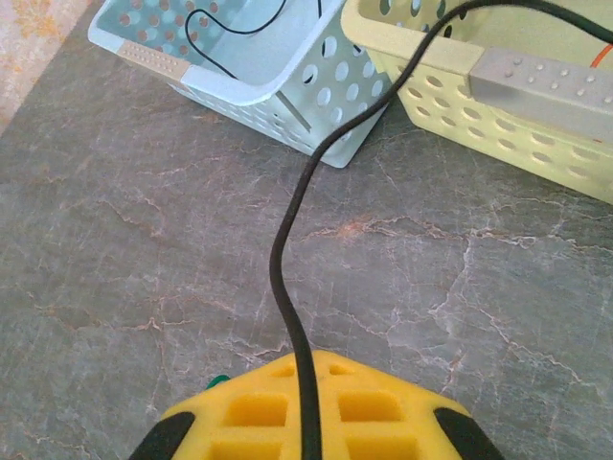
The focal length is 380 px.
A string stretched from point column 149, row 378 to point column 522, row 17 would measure 0.301m.
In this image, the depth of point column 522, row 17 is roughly 0.198m.
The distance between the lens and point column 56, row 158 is 0.404m.
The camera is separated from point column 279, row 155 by 0.251m.
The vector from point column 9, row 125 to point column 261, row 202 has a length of 0.474m.
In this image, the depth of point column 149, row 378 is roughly 0.236m.
